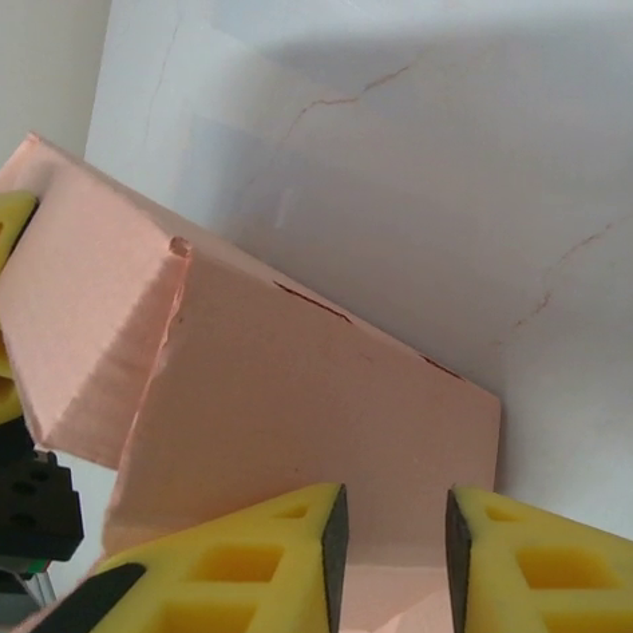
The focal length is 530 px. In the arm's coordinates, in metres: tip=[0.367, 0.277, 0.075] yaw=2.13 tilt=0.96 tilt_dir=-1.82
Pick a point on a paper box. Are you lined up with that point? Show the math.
Paper box: pixel (175, 364)
Spot straight below the gripper: (562, 479)
Error right in the picture ≈ -0.013 m
Error up in the picture ≈ 0.024 m
Picture right, in the arm's axes = (cos(yaw), sin(yaw)) = (cos(2.13), sin(2.13)) = (-0.531, 0.848)
Picture up, in the arm's axes = (-sin(yaw), cos(yaw)) = (-0.848, -0.531)
Move = error right · picture right + error up · picture up = -0.013 · (-0.531, 0.848) + 0.024 · (-0.848, -0.531) = (-0.013, -0.024) m
Target = tip + move = (0.367, 0.277) + (-0.013, -0.024) = (0.354, 0.253) m
Distance to move = √((-0.013)² + (-0.024)²) = 0.027 m
Lined up (within 0.02 m)? 0.027 ≥ 0.02, so no
